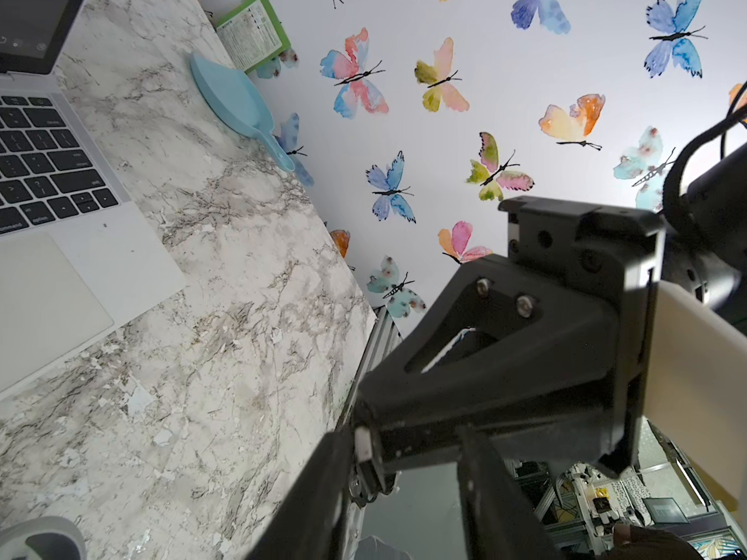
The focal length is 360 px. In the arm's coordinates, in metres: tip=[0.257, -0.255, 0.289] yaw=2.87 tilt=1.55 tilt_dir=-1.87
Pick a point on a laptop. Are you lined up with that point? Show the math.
Laptop: at (28, 259)
Spot straight below the gripper: (382, 457)
Gap right in the image ≈ -0.103 m
Gap up in the image ≈ 0.169 m
Image right, in the arm's axes = (cos(yaw), sin(yaw)) = (cos(2.87), sin(2.87)) = (-0.963, 0.268)
Image up, in the arm's axes = (-sin(yaw), cos(yaw)) = (-0.268, -0.963)
Move = gap right × image right + gap up × image up = -0.103 × (-0.963, 0.268) + 0.169 × (-0.268, -0.963) = (0.054, -0.190) m
Target = tip + move = (0.257, -0.255) + (0.054, -0.190) = (0.311, -0.445) m
Length of the move = √(0.054² + (-0.190)²) = 0.198 m
Lined up (within 0.02 m)? 0.198 ≥ 0.02, so no
